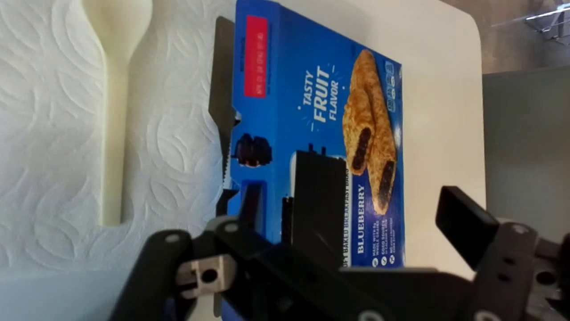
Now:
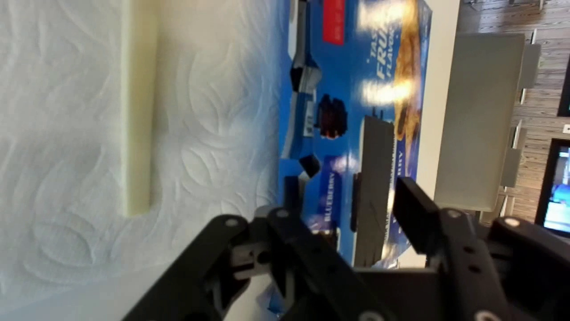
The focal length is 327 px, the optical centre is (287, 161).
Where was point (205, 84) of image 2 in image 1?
[170, 135]
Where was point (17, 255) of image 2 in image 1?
[23, 242]
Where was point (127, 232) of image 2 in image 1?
[103, 239]
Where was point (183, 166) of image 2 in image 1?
[152, 194]
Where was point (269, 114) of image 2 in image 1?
hidden
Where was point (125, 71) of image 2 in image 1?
[104, 127]
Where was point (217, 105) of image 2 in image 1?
[182, 150]
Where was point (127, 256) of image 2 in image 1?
[102, 257]
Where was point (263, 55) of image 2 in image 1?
hidden
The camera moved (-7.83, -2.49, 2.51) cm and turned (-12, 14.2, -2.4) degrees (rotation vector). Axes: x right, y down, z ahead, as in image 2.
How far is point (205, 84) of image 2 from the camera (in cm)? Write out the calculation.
Match in image 1: (170, 135)
Lens distortion: small
Corrected for the turn = (170, 135) rotated by (12, -14.2, 2.4) degrees = (62, 47)
Parallax in x = 62 - 205 = -143 px
Pixels from centre = 62 - 287 = -225 px
Depth = (focal length * move right - pixels from centre * move ahead) / parallax = (327 * (-7.83) - (-225) * 2.51) / (-143) = (-2560.41 - (-564.75)) / (-143) = -1995.66 / (-143) = 14.0 cm
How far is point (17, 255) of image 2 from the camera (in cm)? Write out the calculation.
Match in image 1: (23, 242)
Lens distortion: small
Corrected for the turn = (23, 242) rotated by (12, -14.2, 2.4) degrees = (-139, 169)
Parallax in x = -139 - 17 = -156 px
Pixels from centre = -139 - 287 = -426 px
Depth = (focal length * move right - pixels from centre * move ahead) / parallax = (327 * (-7.83) - (-426) * 2.51) / (-156) = (-2560.41 - (-1069.26)) / (-156) = -1491.15 / (-156) = 9.6 cm
